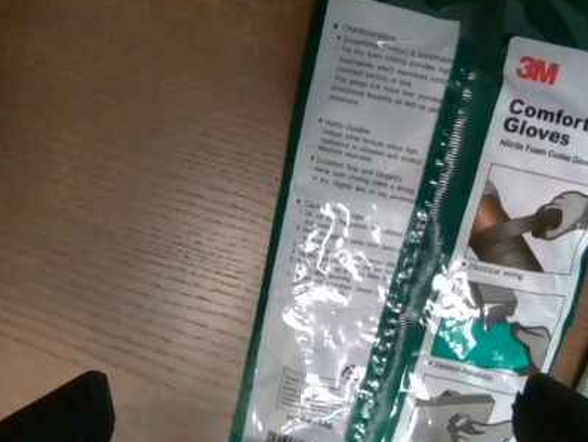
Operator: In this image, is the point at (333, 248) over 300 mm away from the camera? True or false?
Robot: False.
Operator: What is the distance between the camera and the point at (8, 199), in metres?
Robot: ~0.219 m.
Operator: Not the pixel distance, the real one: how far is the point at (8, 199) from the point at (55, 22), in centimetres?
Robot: ~8.0 cm.
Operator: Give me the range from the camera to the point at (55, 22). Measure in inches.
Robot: ~7.8 in.
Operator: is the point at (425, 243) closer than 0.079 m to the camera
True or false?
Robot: False.
